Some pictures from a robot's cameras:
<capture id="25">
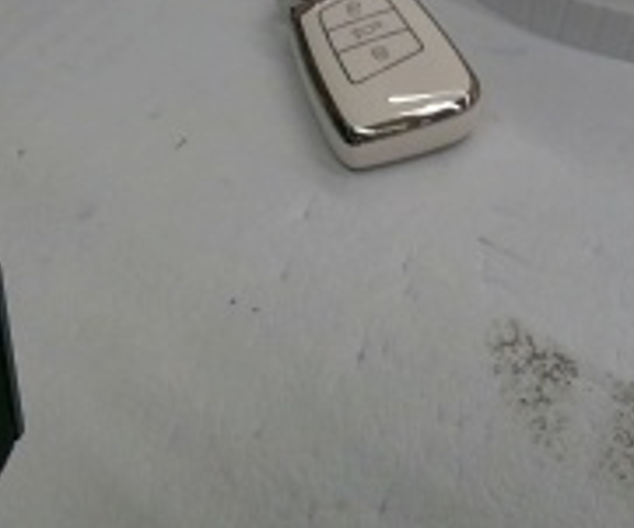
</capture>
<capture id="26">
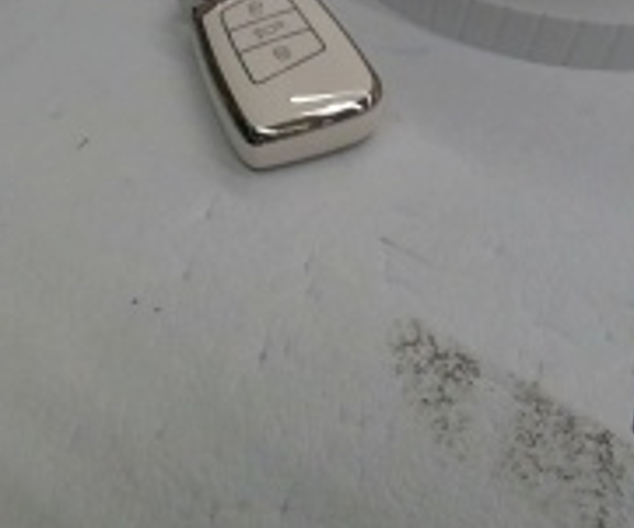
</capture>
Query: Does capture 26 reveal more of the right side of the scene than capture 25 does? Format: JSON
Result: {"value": "yes"}
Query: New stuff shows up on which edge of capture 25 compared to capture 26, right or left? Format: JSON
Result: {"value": "left"}
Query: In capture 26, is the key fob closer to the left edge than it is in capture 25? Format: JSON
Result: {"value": "yes"}
